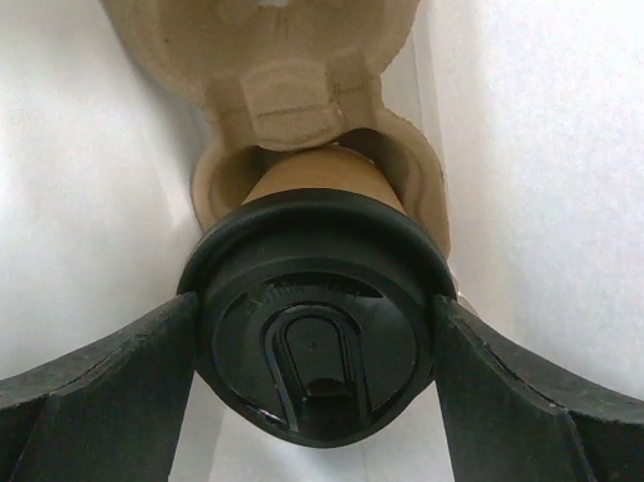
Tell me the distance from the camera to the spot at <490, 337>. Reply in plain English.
4.2 in, roughly.

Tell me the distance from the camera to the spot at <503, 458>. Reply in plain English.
3.3 in, roughly.

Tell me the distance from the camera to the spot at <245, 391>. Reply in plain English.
6.5 in, roughly.

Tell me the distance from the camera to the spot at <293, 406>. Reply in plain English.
6.7 in, roughly.

